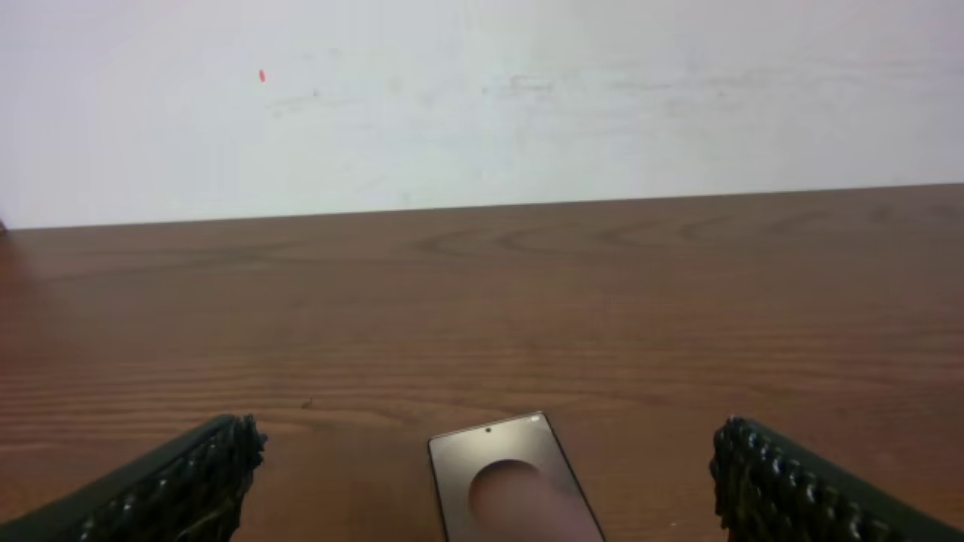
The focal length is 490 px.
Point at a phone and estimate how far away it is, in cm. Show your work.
Location: (505, 482)
Opposite edges: (438, 503), (574, 475)
Size in the image = sqrt((574 - 438)**2 + (503 - 475)**2) = 139 px
Actual size ~ 7.7 cm
Distance from the camera = focal length * actual size / size in the image = 490 * 7.7 / 139 = 27.1 cm
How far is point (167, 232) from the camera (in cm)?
57.3
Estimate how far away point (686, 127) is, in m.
0.59
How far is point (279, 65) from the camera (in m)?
0.52
